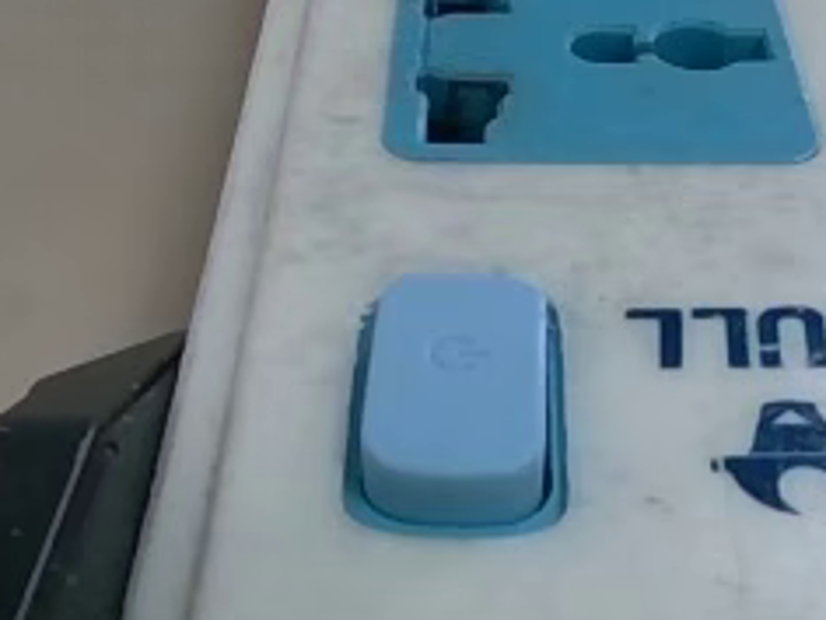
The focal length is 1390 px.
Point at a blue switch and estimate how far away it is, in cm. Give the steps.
Position in the image: (453, 397)
Edge pixels: (358, 402), (551, 402)
Span in the image = 551 − 358 = 193 px
Real span ≈ 1.1 cm
Distance from the camera = focal length × real span ÷ span in the image = 1390 × 1.1 ÷ 193 = 7.9 cm
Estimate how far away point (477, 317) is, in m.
0.086
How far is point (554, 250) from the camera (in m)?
0.096
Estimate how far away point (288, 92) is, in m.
0.114
